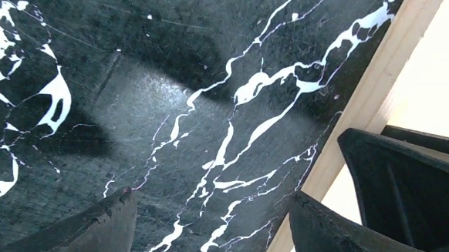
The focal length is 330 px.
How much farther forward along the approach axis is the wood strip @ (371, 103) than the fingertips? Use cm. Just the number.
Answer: 6.0
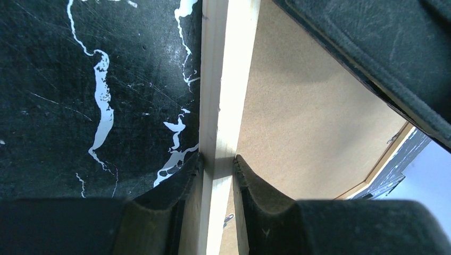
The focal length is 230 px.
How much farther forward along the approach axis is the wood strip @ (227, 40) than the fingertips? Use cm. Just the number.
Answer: 0.5
